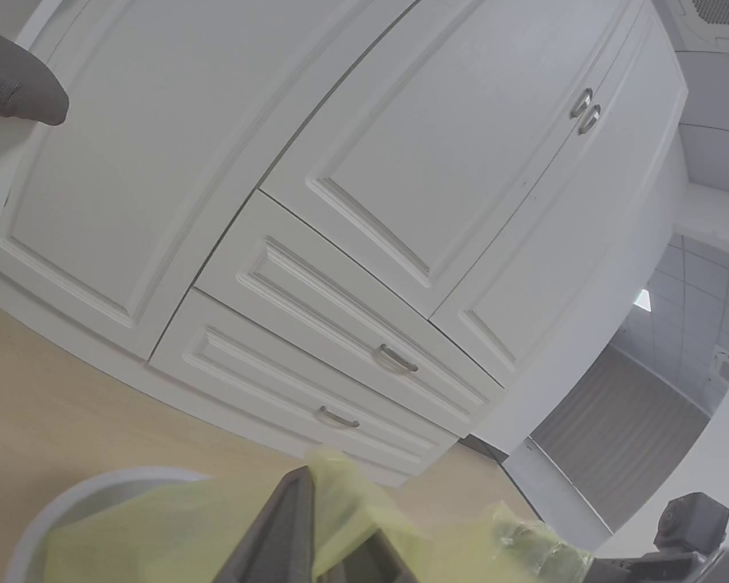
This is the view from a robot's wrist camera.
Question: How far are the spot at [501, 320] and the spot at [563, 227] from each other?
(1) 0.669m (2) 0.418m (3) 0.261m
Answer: (3)

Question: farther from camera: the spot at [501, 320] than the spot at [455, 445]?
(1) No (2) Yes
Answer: (1)

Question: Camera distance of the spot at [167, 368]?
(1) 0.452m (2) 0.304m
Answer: (1)

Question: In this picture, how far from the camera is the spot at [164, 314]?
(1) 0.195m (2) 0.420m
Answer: (2)

